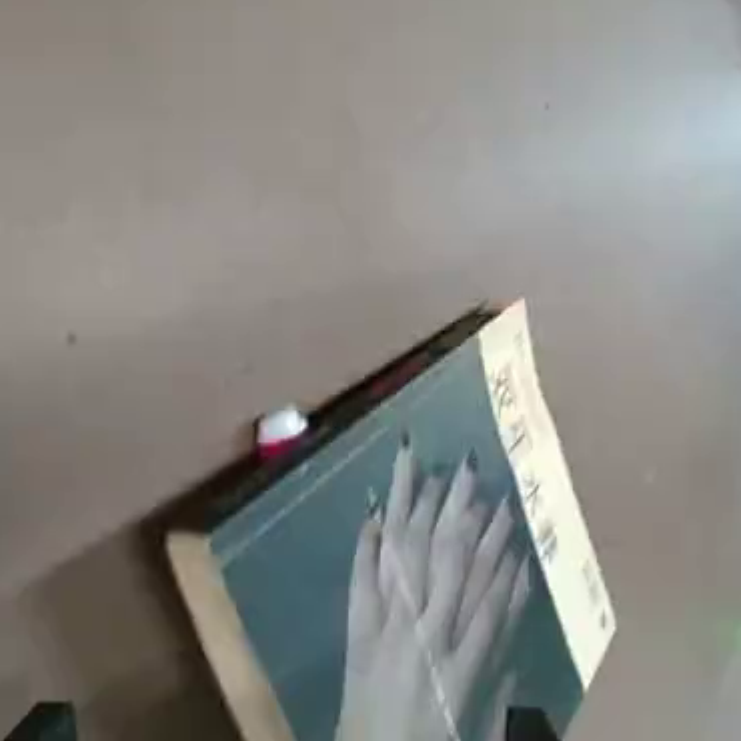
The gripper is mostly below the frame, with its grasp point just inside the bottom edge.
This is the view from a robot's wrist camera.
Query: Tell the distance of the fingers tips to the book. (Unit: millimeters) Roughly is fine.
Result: 76mm
